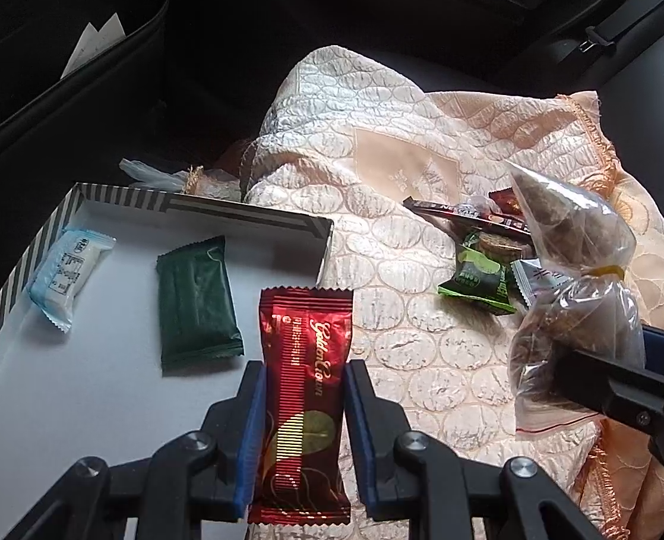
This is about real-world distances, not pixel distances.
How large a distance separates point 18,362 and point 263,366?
0.216 meters

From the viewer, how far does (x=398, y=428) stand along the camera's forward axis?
0.086 metres

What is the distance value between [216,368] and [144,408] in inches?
2.08

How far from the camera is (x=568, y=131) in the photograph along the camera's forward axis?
1.127ft

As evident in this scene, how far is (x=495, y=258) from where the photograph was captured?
0.929 ft

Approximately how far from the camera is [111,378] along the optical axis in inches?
7.60

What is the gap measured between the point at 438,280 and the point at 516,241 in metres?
0.086

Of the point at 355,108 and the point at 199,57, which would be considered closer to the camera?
the point at 355,108

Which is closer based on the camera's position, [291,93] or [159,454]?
[159,454]

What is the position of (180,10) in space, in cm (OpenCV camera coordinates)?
(-25.7, -46.4, 48.6)

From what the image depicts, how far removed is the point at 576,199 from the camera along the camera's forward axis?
0.115 meters

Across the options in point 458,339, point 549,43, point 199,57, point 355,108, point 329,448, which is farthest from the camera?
point 199,57

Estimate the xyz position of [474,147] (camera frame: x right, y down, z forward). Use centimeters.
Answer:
(18.3, -15.4, 42.0)

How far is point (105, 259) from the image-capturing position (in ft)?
0.796

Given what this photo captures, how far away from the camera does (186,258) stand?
237 mm

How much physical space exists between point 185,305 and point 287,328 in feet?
0.392

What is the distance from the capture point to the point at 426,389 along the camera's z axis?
21.3 cm

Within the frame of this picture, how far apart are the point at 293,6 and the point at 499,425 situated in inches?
25.23

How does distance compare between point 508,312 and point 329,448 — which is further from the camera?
point 508,312

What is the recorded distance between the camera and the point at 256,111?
69.2 centimetres

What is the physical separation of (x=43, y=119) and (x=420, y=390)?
37.3 cm

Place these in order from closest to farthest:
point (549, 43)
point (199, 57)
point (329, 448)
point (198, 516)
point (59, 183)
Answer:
point (198, 516), point (329, 448), point (59, 183), point (549, 43), point (199, 57)

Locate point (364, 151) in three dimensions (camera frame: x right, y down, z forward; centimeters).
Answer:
(3.3, -11.7, 34.7)
